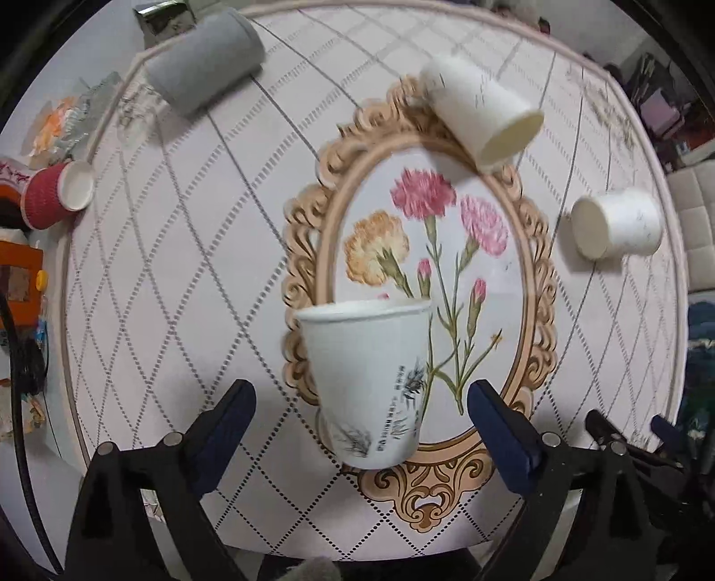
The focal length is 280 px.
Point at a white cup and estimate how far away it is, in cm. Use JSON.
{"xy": [366, 347], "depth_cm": 11.8}
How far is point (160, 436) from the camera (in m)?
0.181
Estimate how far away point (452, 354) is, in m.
0.185
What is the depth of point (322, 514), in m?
0.179
